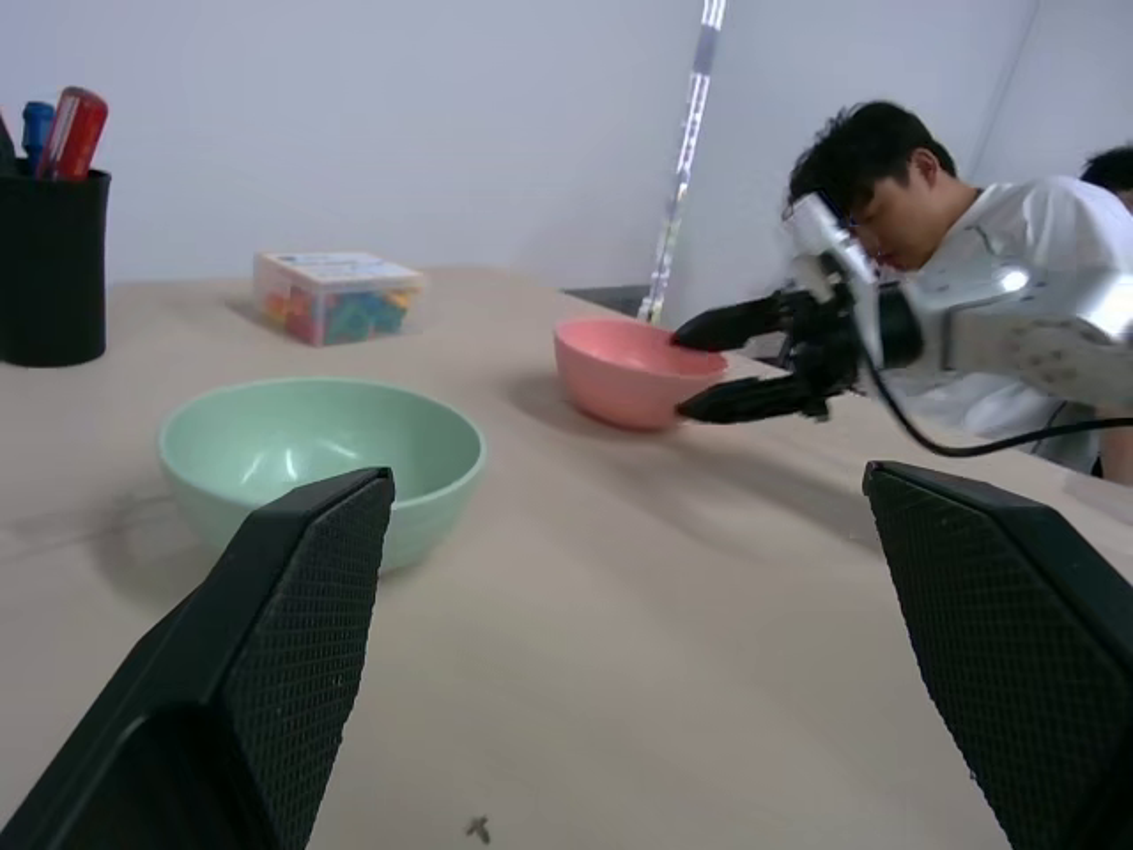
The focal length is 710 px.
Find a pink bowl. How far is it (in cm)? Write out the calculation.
Location: (624, 372)
Opposite edges: (557, 349), (693, 394)
Apparent size = sqrt((693 - 557)**2 + (394 - 349)**2) = 143 px
Physical size ~ 9.8 cm
Depth = focal length * physical size / apparent size = 710 * 9.8 / 143 = 48.7 cm
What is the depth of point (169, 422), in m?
0.281
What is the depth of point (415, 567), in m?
0.310
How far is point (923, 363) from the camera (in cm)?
40.0
